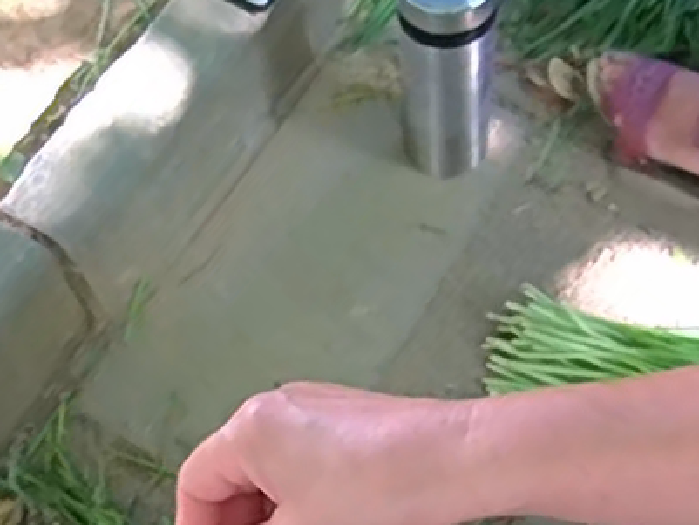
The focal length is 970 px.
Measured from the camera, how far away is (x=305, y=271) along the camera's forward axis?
956 millimetres

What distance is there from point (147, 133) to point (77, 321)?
0.602 ft

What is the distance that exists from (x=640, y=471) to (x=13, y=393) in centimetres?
64.3

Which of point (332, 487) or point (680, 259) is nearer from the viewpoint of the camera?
point (332, 487)

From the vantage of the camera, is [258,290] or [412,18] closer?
[412,18]

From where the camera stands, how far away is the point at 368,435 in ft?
1.122

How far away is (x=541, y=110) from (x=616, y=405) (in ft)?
2.344

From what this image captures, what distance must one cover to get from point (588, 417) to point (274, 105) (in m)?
0.753

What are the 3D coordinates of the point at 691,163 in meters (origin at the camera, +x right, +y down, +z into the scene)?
(0.318, -0.092, 0.923)

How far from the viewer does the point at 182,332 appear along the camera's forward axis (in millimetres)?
911

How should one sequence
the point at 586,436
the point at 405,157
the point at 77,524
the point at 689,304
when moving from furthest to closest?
the point at 405,157, the point at 689,304, the point at 77,524, the point at 586,436

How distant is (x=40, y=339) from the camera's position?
0.842 metres

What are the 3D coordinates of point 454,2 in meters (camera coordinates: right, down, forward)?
(0.085, -0.212, 0.810)

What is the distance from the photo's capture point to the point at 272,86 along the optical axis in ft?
3.345

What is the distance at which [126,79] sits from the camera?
892mm

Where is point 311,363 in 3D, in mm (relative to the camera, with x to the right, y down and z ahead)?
(-35, 93, 884)

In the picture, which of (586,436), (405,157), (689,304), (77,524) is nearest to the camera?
(586,436)

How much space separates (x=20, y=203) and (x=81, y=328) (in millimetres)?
134

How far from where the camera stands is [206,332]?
0.913 meters

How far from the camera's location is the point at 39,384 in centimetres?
86.3

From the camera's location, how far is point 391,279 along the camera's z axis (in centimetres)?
92.3

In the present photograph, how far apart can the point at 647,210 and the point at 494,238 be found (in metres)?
0.151

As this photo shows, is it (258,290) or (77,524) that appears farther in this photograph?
(258,290)
